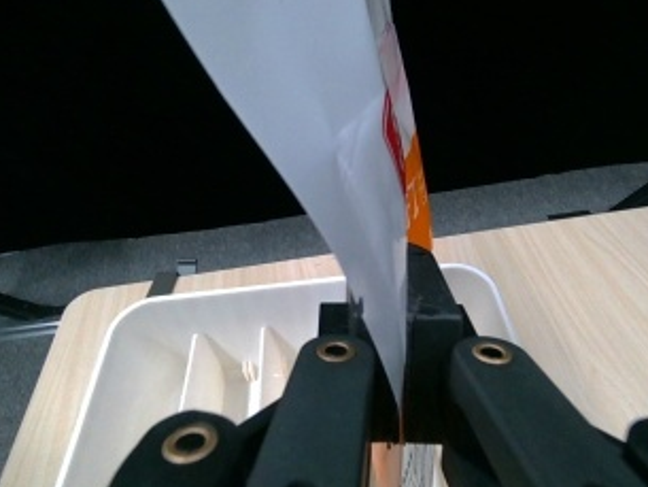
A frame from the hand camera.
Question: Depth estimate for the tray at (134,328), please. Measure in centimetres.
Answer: About 29.2 cm from the camera.

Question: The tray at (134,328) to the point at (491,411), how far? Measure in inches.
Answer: I'd say 10.8 in.

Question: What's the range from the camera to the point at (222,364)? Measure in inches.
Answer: 13.1 in from the camera.

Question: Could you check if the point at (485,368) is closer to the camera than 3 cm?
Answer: No

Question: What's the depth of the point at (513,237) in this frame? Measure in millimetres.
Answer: The depth is 428 mm.

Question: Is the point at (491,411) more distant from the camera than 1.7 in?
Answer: Yes

